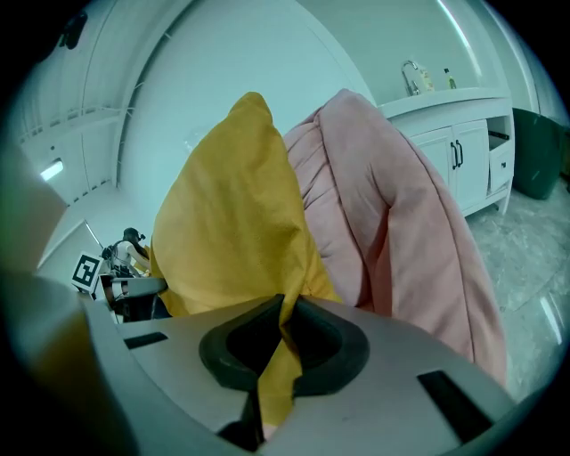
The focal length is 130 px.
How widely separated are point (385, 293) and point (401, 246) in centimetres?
8.3

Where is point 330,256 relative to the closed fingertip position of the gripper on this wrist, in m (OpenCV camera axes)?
(0.114, 0.016, 0.212)

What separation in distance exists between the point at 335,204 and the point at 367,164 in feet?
0.440

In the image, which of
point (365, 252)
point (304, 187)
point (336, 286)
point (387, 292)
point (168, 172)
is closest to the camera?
point (387, 292)

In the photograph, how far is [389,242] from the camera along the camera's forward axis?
177 millimetres

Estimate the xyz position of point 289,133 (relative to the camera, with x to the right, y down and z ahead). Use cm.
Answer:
(0.8, -28.0, 34.4)

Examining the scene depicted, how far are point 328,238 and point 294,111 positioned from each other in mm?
920

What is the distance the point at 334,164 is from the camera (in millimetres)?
294

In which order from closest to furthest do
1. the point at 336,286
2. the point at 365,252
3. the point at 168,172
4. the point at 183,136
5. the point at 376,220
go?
the point at 376,220, the point at 365,252, the point at 336,286, the point at 183,136, the point at 168,172

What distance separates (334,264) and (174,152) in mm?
1239

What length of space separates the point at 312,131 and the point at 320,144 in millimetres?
45

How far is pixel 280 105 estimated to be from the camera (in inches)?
28.78

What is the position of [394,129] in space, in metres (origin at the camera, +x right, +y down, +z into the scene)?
(0.187, -0.173, 0.163)

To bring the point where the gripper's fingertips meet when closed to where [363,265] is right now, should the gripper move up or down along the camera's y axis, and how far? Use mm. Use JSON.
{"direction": "down", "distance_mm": 32}

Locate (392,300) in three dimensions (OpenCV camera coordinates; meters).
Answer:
(0.143, 0.097, 0.142)

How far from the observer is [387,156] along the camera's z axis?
0.170m

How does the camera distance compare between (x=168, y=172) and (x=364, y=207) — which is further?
(x=168, y=172)

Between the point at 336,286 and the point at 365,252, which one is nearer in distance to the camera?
the point at 365,252

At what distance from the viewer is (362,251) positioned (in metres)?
0.273

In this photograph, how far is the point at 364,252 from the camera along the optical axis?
0.266 meters

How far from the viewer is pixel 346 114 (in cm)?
22.8

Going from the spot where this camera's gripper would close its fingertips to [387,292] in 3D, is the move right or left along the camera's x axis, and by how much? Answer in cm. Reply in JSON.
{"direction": "right", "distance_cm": 16.4}

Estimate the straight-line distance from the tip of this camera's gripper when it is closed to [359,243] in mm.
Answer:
241

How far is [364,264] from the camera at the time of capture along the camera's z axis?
0.280m

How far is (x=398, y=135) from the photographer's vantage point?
15.7 centimetres

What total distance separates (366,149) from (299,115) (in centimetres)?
83.2

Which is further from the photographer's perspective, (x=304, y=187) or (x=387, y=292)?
(x=304, y=187)
